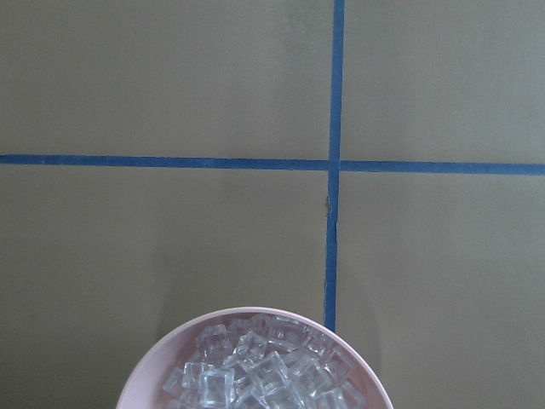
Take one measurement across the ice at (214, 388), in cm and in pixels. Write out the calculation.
Physical span ≈ 2.6 cm
Endpoints: (199, 388), (232, 388)
Apparent span = 232 − 199 = 33 px
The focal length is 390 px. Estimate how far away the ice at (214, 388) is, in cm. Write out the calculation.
Depth = focal length × physical span / apparent span = 390 × 2.6 / 33 = 30.7 cm
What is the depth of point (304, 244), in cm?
37.0
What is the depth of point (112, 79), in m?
0.397
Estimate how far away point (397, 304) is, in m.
0.360
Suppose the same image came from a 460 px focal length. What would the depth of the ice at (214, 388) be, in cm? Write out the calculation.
Depth = focal length × physical span / apparent span = 460 × 2.6 / 33 = 36.2 cm
